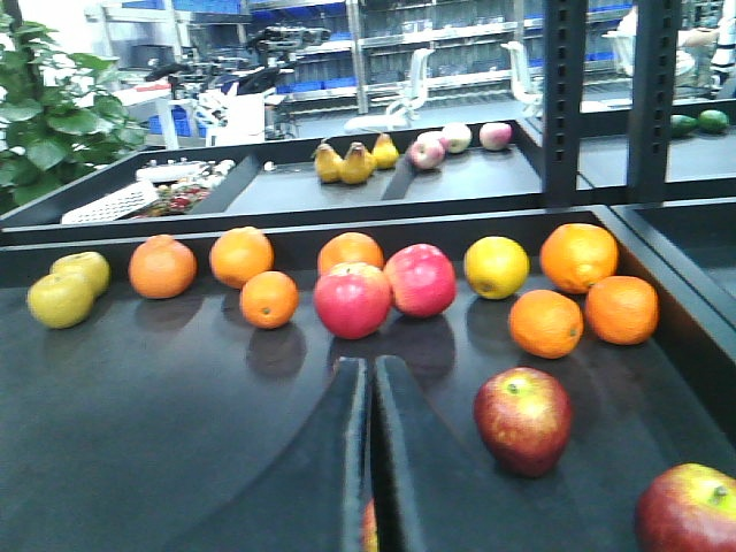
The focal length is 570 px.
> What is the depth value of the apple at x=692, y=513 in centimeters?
34.0cm
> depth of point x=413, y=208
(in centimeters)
99.9cm
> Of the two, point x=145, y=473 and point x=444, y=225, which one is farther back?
point x=444, y=225
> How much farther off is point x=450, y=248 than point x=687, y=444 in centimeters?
41.5cm
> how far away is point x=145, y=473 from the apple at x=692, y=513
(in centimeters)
43.7cm
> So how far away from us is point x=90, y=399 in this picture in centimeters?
65.0cm
